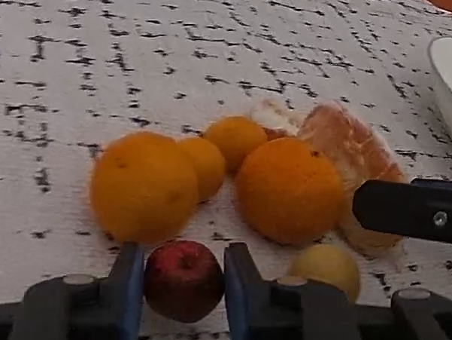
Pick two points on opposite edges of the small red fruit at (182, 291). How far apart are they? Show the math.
Physical size ≈ 2.1 cm
Opposite edges: (179, 322), (188, 241)
Size in pixels = √((188 − 179)² + (322 − 241)²) = 81 px
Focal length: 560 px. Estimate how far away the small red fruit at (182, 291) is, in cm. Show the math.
Depth = focal length × physical size / size in pixels = 560 × 2.1 / 81 = 14.5 cm
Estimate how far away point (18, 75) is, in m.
0.244
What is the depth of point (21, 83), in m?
0.240
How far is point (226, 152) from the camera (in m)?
0.234
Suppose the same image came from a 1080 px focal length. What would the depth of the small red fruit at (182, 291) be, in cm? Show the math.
Depth = focal length × physical size / size in pixels = 1080 × 2.1 / 81 = 28.0 cm
